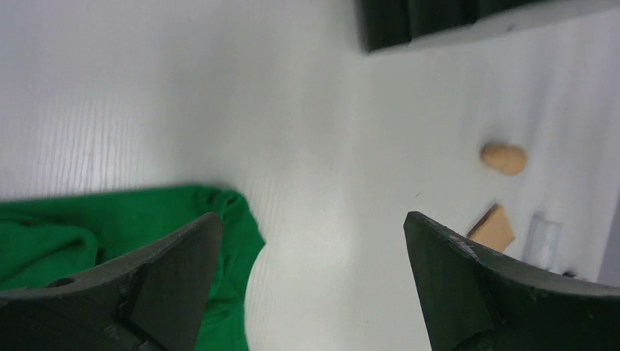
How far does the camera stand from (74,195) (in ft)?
0.743

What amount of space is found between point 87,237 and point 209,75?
0.140 meters

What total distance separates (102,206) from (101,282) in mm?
184

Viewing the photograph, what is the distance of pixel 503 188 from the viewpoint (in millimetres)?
428

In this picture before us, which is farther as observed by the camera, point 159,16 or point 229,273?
point 229,273

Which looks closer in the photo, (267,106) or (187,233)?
(187,233)

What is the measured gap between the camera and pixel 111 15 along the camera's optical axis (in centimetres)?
21.9

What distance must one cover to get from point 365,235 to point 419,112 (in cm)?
14.4

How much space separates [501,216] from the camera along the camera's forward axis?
42.2 centimetres

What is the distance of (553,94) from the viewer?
17.38 inches

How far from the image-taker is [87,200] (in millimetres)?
223

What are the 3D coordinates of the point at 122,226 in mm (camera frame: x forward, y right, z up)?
(231, -134, -37)

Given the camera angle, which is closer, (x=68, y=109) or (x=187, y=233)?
(x=187, y=233)

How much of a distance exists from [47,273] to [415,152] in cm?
32.4

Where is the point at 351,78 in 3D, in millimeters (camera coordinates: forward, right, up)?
(304, 39, 92)

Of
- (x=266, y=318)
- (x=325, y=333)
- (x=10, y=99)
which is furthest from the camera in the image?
(x=325, y=333)

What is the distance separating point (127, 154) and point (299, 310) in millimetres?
213

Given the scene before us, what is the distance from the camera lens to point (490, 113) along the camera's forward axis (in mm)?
393

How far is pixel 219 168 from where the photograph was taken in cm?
26.6

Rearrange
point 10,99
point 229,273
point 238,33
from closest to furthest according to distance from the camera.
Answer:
point 10,99 < point 238,33 < point 229,273

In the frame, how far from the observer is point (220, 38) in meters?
0.250

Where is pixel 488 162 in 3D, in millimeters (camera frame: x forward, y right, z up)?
(402, 226, 17)

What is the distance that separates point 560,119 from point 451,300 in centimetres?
49.9
